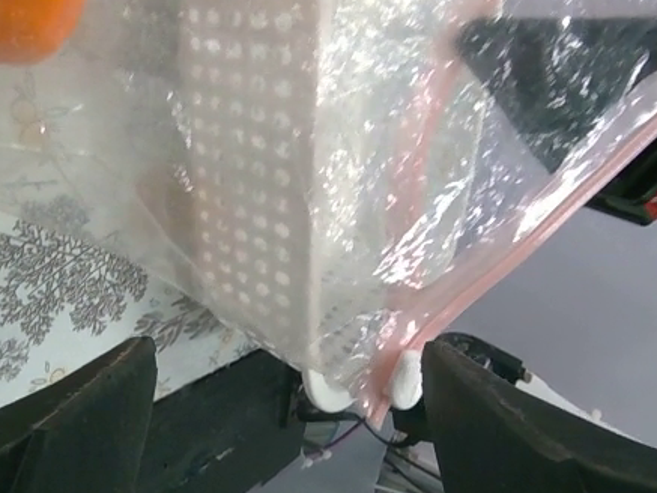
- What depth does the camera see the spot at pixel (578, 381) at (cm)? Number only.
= 74.3
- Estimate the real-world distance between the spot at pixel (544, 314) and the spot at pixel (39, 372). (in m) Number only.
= 0.642
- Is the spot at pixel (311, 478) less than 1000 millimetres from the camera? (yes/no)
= Yes.
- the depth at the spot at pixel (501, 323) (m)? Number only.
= 0.770
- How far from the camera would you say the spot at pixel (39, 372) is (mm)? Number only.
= 232
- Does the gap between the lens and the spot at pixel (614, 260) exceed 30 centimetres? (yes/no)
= Yes.
